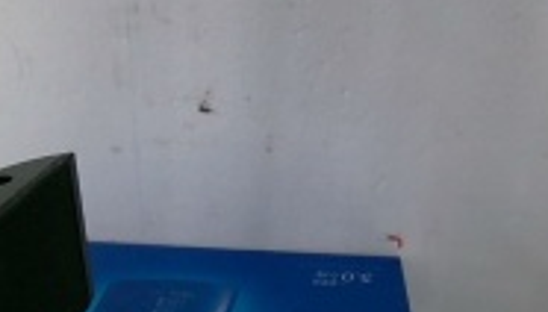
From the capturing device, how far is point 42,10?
0.355 meters

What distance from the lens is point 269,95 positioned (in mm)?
358

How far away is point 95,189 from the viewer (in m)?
0.384

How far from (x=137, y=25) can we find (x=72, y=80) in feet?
0.162

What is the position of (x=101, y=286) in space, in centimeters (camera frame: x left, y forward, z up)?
(8.9, 34.3, -6.9)

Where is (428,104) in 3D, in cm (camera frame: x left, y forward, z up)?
(-8.7, 35.1, 2.9)

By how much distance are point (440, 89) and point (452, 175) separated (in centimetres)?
5.1

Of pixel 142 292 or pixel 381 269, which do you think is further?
pixel 381 269

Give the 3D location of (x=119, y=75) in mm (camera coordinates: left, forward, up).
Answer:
(84, 362, 45)

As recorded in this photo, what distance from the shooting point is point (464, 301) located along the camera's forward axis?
0.385 m

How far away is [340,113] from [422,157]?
0.054 m

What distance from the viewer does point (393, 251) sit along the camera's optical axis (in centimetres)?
37.9

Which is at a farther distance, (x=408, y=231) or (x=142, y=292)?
(x=408, y=231)

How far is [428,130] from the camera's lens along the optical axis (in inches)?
13.99

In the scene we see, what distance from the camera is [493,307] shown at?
385 millimetres

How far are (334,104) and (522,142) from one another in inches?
4.31

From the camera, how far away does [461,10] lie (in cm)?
33.4

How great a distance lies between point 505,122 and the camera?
1.148 ft

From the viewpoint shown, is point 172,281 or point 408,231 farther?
point 408,231

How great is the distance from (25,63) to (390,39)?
0.200m

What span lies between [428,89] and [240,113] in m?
0.106
